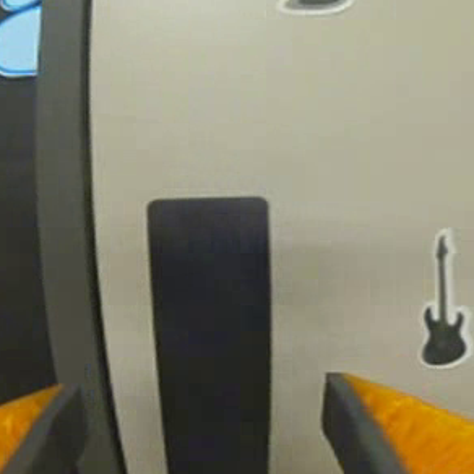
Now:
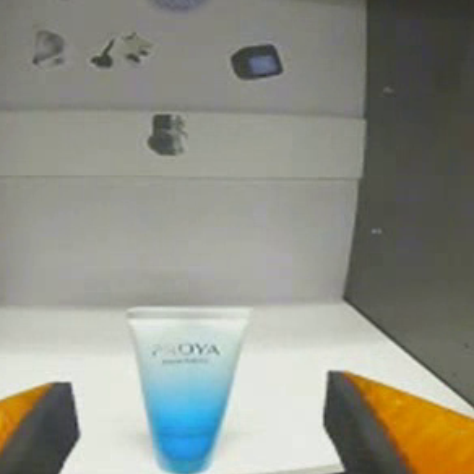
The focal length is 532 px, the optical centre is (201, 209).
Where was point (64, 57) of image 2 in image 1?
hidden
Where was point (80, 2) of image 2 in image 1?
hidden
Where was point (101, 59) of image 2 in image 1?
hidden
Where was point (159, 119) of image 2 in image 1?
hidden
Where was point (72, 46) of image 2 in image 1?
hidden
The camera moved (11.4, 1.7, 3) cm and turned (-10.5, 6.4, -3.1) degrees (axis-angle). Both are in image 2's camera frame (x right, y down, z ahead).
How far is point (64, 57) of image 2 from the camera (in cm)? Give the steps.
In image 1: hidden, so can't triangulate
Depth ≈ 48.7 cm
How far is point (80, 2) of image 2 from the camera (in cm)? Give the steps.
In image 1: hidden, so can't triangulate
Depth ≈ 47.9 cm
